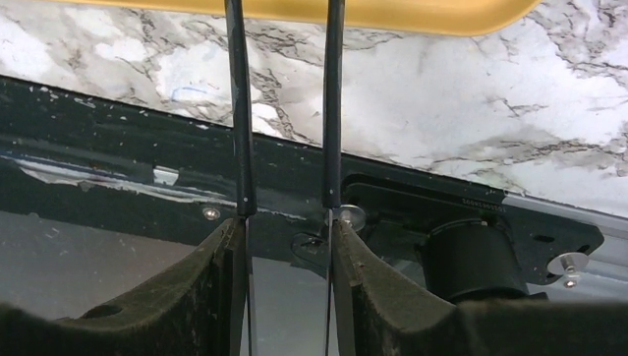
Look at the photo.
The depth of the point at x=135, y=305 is 75 mm.
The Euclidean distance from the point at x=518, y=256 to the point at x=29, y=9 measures 353 mm.
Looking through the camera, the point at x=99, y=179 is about 287 mm away.
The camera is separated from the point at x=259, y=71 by 229 mm.
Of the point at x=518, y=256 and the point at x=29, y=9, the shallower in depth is the point at x=29, y=9.
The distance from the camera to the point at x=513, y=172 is 279 mm.
